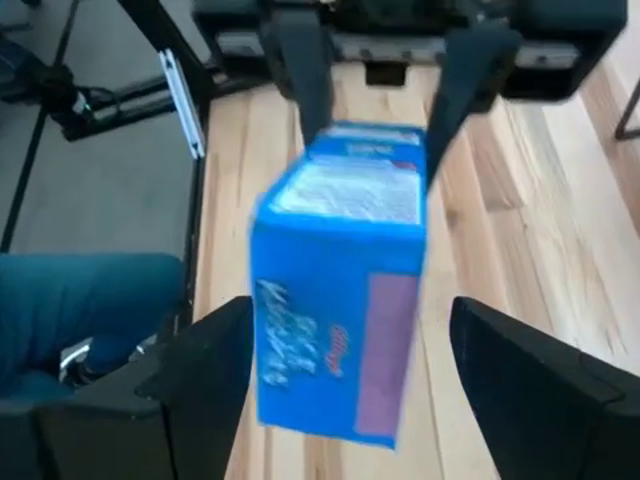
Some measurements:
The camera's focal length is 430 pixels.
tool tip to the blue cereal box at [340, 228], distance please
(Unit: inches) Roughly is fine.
1 in
